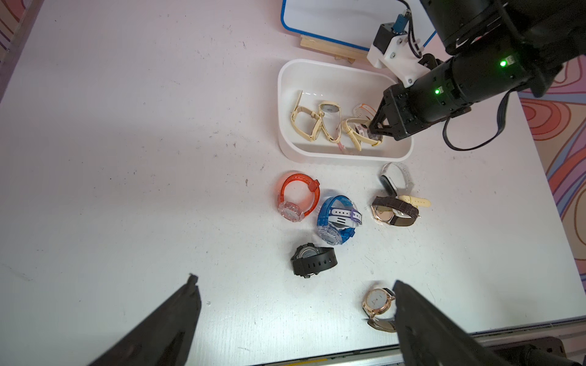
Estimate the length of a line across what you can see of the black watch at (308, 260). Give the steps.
Physical span ~ 6.1 cm
Edges: (292, 266), (334, 251)
Span in the image = sqrt((334 - 292)**2 + (266 - 251)**2) = 45 px
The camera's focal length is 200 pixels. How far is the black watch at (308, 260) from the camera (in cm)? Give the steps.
Distance from the camera = focal length * physical span / span in the image = 200 * 6.1 / 45 = 27.1 cm
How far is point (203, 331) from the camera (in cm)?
26.5
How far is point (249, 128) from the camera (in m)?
0.354
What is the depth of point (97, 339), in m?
0.237
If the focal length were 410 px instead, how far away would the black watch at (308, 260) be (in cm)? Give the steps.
Distance from the camera = focal length * physical span / span in the image = 410 * 6.1 / 45 = 55.6 cm
